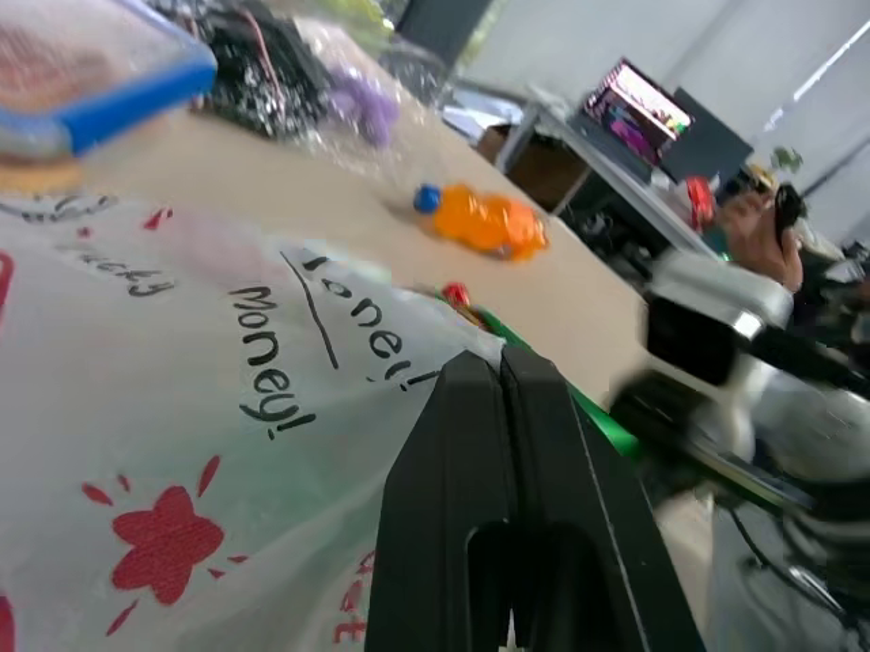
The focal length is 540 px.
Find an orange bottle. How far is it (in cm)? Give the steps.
Location: (491, 223)
Edges: (473, 247), (488, 196)
Apparent size = √((488 − 473)² + (247 − 196)²) = 53 px
Physical size ≈ 4.9 cm
Distance = focal length × physical size / apparent size = 540 × 4.9 / 53 = 49.9 cm
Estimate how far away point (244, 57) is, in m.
0.43
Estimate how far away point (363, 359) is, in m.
0.11
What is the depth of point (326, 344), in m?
0.11
